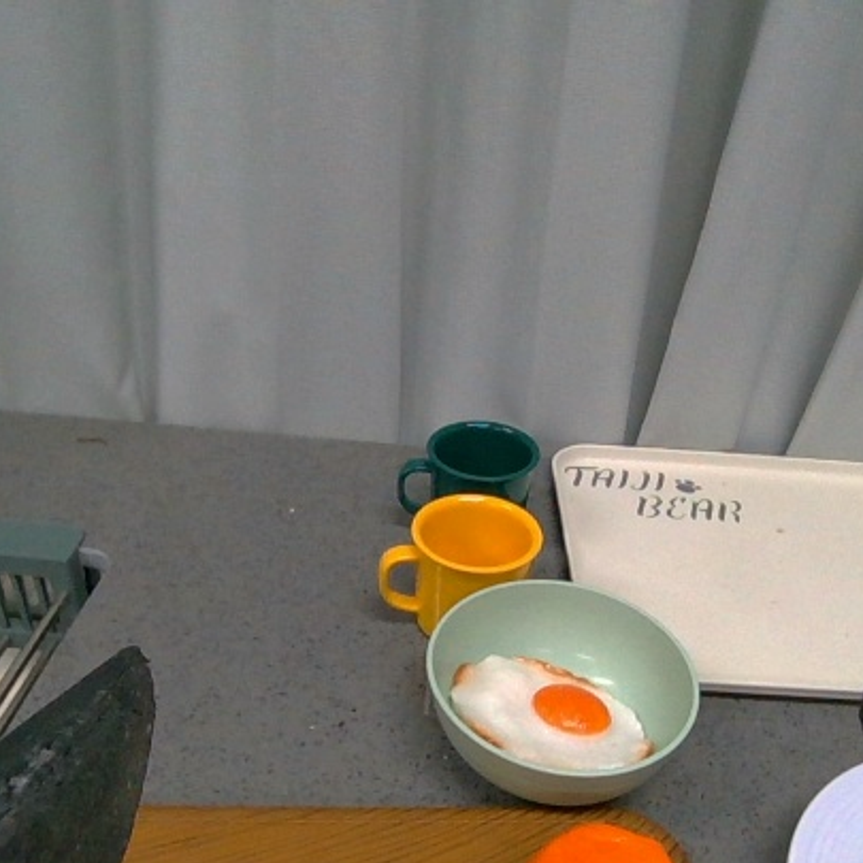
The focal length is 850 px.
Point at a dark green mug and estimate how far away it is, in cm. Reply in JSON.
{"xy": [478, 457], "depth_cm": 60.2}
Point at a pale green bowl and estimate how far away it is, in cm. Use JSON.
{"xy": [574, 627], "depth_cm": 47.1}
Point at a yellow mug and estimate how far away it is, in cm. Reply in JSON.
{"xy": [478, 542], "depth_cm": 52.2}
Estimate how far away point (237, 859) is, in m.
0.37
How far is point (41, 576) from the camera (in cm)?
57.5
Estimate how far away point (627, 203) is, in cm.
58.6
